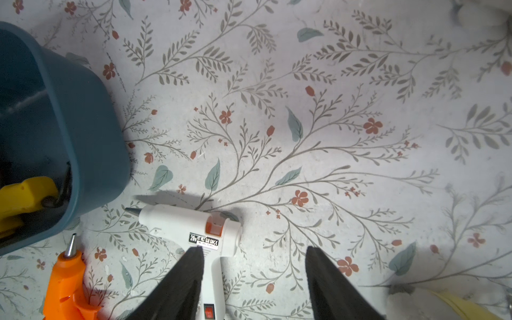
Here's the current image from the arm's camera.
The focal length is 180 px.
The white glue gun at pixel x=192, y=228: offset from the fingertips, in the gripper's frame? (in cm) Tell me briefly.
It's 6.0 centimeters left, 4.7 centimeters down and 6.3 centimeters forward.
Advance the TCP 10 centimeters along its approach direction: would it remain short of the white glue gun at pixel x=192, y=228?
No.
